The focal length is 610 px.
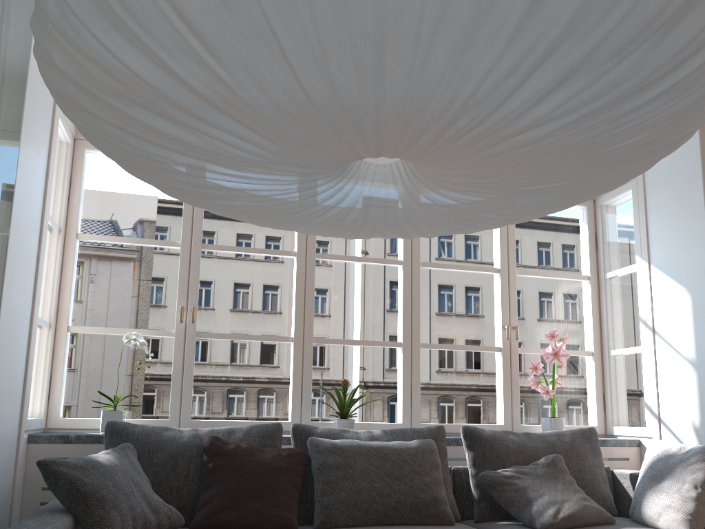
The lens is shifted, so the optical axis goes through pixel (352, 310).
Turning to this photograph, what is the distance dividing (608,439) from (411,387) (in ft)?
4.13

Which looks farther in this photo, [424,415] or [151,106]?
[424,415]

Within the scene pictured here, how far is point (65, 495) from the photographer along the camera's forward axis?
2253 mm

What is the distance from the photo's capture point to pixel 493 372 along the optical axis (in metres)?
51.9

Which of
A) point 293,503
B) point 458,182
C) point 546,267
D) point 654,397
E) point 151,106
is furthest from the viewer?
point 546,267

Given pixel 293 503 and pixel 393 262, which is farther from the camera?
pixel 393 262

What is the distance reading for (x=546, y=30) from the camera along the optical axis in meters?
0.89

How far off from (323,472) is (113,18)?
2200 mm

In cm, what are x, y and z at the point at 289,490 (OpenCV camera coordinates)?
(-28, 79, 269)

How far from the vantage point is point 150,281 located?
5822 centimetres

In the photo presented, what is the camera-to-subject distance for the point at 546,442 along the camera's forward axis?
3.28m

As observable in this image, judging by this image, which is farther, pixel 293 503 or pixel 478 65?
pixel 293 503

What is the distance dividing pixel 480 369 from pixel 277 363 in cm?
1900

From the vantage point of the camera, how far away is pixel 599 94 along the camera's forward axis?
40.6 inches

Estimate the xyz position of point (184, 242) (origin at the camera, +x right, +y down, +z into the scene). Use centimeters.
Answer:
(-99, -40, 359)

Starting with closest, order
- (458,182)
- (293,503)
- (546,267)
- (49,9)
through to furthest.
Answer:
(49,9) → (458,182) → (293,503) → (546,267)

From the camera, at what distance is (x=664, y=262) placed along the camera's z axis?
3.67m

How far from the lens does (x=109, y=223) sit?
58.4 meters

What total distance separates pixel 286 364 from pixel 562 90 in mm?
57471

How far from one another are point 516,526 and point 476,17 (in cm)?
249

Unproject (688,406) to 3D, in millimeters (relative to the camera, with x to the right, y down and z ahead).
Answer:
(1891, 538, 3423)

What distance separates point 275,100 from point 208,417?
2313 inches

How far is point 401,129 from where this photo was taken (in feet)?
3.63
